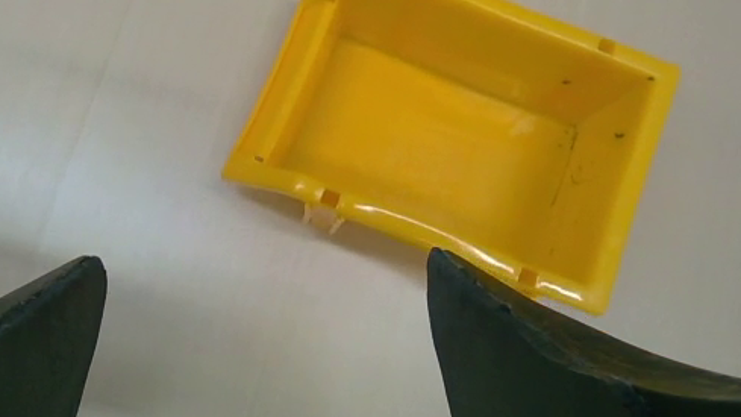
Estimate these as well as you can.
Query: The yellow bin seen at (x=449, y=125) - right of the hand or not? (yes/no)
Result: yes
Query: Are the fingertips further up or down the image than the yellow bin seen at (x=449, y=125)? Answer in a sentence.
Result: The fingertips are further down in the image.
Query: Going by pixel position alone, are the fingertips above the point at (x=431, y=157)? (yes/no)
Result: No.
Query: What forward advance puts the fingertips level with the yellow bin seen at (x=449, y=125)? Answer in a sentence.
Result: The forward offset of the yellow bin seen at (x=449, y=125) from the gripper's fingertips along the gripper's axis is 6.4 in.
